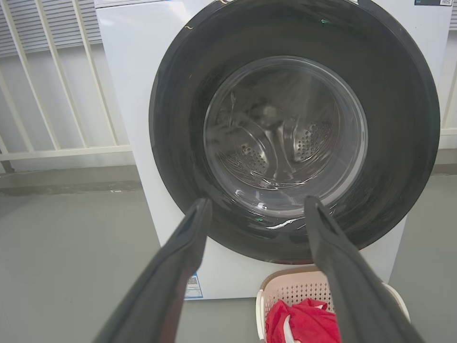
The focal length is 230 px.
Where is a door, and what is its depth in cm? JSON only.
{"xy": [404, 119], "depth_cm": 39.2}
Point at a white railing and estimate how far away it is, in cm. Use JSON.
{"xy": [46, 152], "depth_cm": 133.2}
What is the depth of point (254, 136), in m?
0.490
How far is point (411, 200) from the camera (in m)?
0.423
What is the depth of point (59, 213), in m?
1.137
